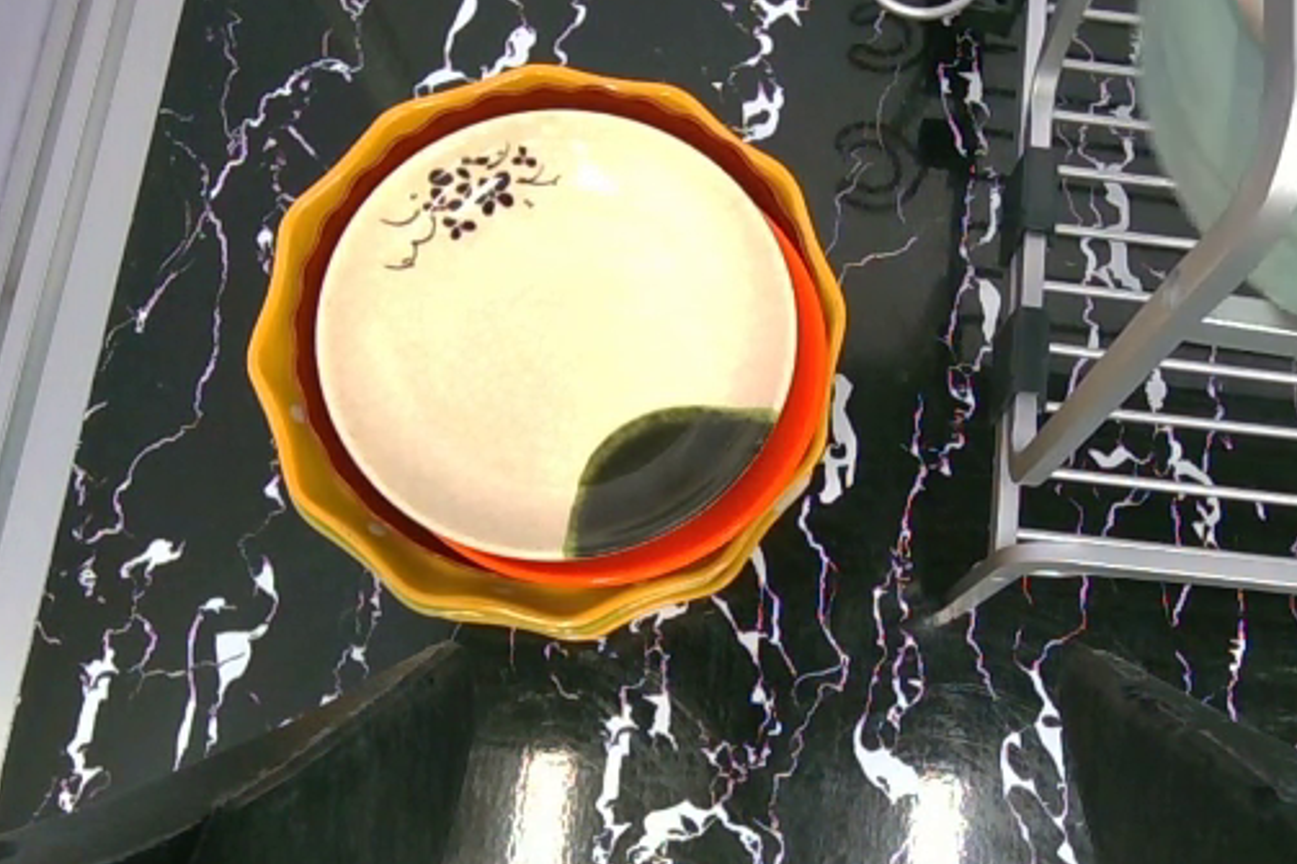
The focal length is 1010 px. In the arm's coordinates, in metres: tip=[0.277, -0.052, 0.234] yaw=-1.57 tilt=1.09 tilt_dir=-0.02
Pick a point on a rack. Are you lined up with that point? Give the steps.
Rack: pixel (1285, 413)
Going straight down, the gripper lands at: (747, 733)
Gap right in the image ~ 0.215 m
Gap up in the image ~ 0.130 m
Image right, in the arm's axes = (cos(yaw), sin(yaw)) = (cos(-1.57), sin(-1.57)) = (0.001, -1.000)
Image up, in the arm's axes = (-sin(yaw), cos(yaw)) = (1.000, 0.001)
Move = gap right * image right + gap up * image up = 0.215 * (0.001, -1.000) + 0.130 * (1.000, 0.001) = (0.130, -0.215) m
Target = tip + move = (0.277, -0.052) + (0.130, -0.215) = (0.407, -0.267) m
Distance to move = sqrt(0.130**2 + (-0.215)**2) = 0.251 m
Lined up (within 0.02 m)? 0.251 >= 0.02, so no
